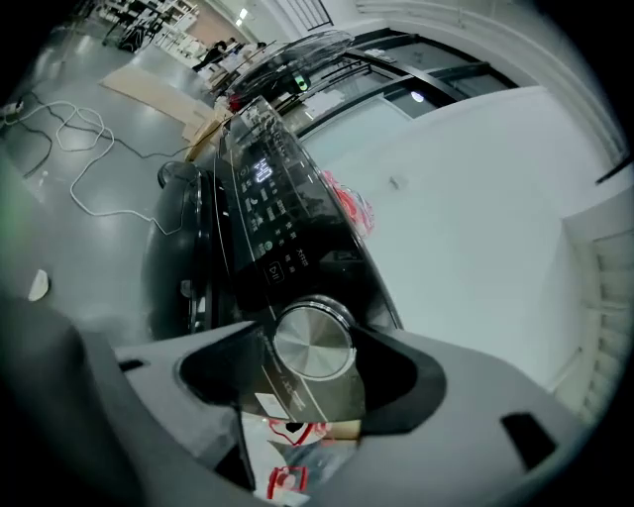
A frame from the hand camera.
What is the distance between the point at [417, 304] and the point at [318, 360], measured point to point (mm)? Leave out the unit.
833
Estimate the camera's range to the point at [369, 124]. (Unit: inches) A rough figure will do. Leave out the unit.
48
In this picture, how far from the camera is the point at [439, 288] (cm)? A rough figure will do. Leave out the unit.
63
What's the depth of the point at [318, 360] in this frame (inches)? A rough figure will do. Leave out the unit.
4
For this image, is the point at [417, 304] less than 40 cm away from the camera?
No.
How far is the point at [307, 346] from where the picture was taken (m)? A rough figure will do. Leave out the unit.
0.09
